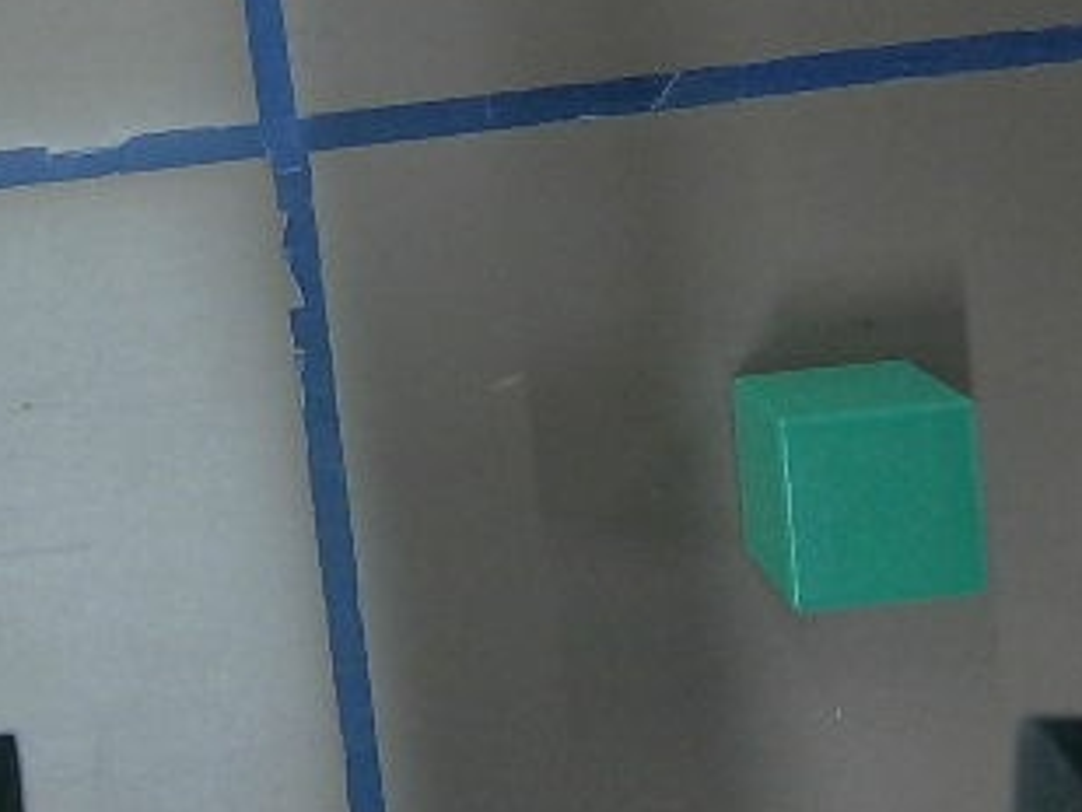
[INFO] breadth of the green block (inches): 2.3
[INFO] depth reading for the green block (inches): 15.5
